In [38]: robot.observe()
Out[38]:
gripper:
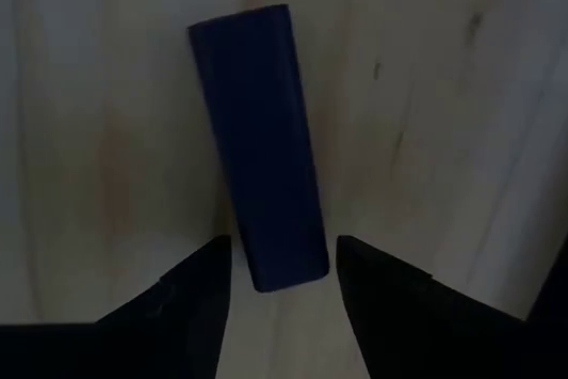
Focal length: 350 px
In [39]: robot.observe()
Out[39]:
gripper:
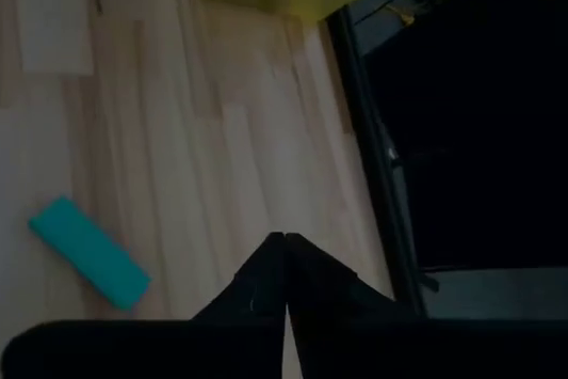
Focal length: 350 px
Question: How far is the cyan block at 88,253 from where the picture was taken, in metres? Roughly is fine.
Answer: Estimated at 0.20 m.

